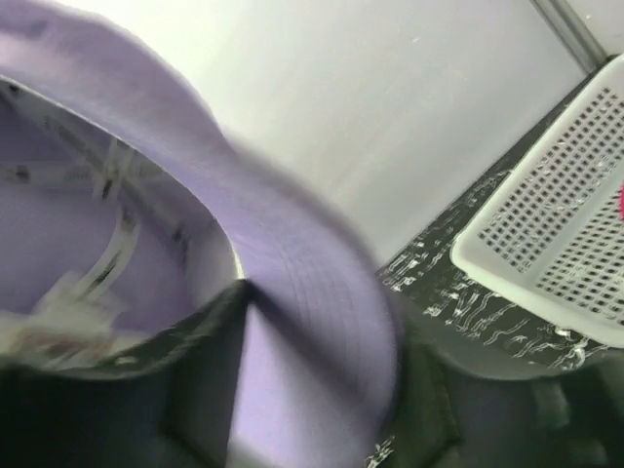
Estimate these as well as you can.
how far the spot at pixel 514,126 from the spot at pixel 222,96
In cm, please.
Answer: Around 56.2cm, point to point.
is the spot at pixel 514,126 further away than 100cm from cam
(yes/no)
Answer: no
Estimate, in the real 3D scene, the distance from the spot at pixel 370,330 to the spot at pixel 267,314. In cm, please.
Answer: Estimated: 4.1cm.
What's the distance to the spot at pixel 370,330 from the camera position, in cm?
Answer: About 10.6cm.
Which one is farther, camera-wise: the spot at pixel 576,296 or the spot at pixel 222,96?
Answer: It would be the spot at pixel 222,96.
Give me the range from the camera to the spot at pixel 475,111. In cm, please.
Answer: Close to 72.7cm.
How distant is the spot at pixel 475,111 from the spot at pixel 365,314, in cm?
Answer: About 73.6cm, straight-line.
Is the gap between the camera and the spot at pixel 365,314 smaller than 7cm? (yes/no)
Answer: no
